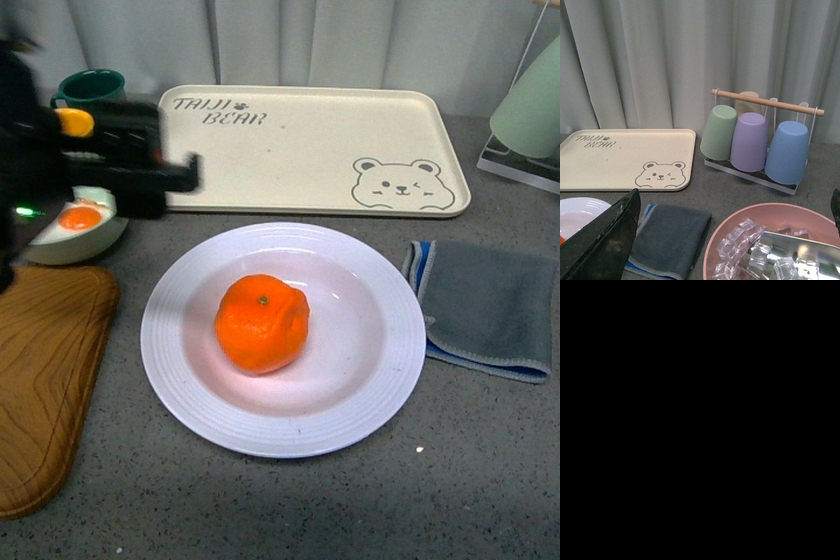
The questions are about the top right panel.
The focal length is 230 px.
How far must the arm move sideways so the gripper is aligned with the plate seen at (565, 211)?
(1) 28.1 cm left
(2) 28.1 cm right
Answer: 1
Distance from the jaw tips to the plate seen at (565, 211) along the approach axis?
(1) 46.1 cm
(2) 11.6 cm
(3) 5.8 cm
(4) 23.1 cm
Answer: 4
